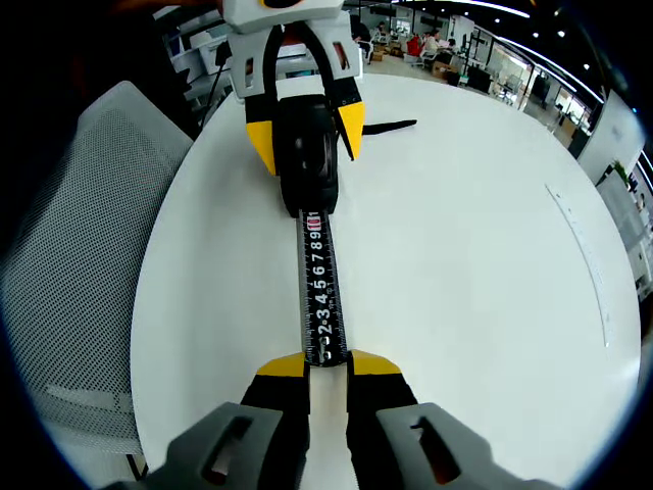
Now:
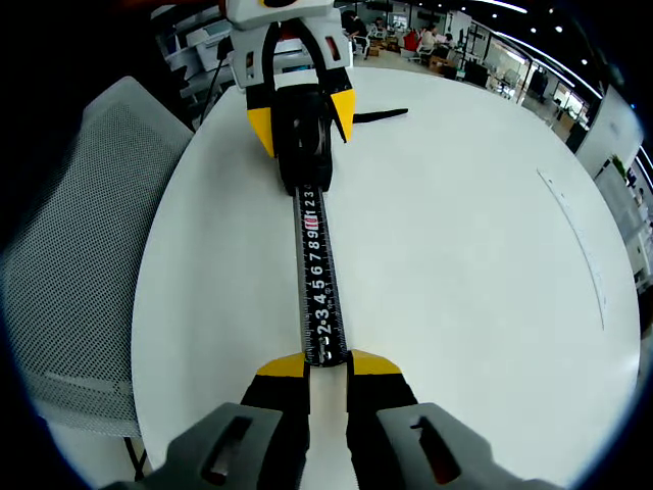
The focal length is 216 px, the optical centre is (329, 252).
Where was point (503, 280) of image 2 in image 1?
[513, 302]
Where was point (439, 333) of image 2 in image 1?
[448, 361]
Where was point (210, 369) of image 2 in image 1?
[211, 396]
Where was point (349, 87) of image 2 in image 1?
[358, 99]
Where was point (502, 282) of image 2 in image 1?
[512, 304]
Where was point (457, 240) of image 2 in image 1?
[468, 262]
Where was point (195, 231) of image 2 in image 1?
[193, 249]
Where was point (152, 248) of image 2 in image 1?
[149, 264]
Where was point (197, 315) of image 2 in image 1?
[196, 340]
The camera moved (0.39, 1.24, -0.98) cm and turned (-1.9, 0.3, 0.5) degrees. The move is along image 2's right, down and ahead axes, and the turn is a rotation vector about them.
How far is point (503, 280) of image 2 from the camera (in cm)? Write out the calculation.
Same point in image 1: (513, 302)
Lens distortion: too large to triangulate
Estimated depth ≈ 14.1 cm
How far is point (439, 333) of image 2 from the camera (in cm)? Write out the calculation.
Same point in image 1: (448, 361)
Lens distortion: too large to triangulate
Estimated depth ≈ 12.6 cm
